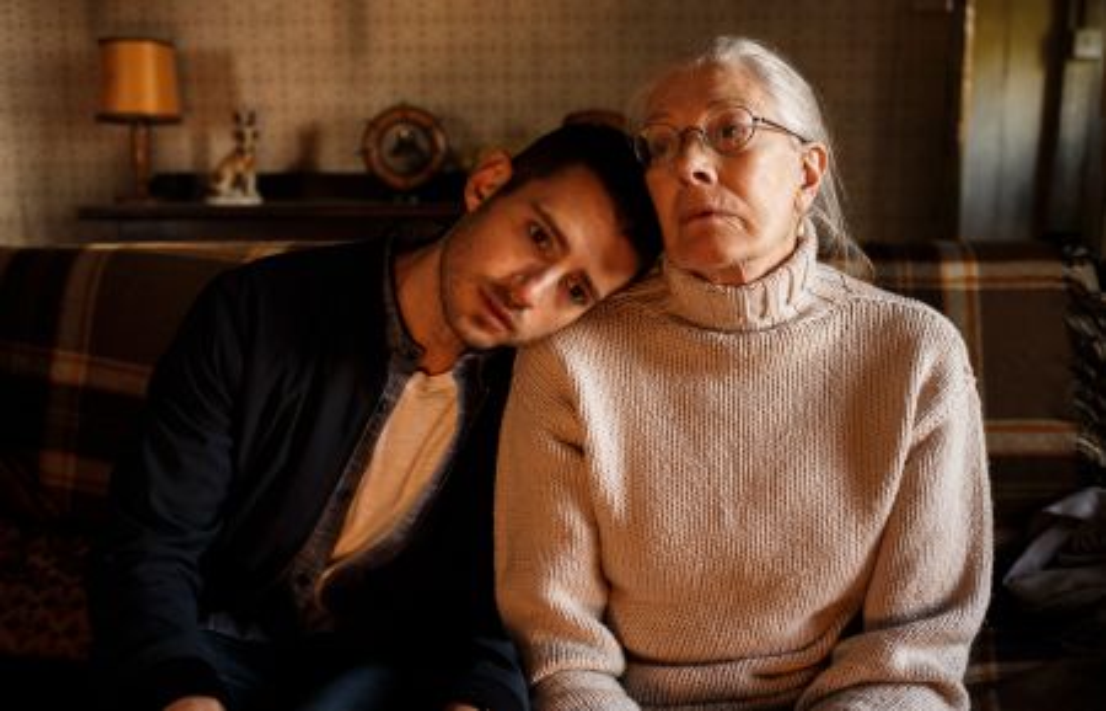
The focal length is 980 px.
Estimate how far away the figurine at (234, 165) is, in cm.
371.7
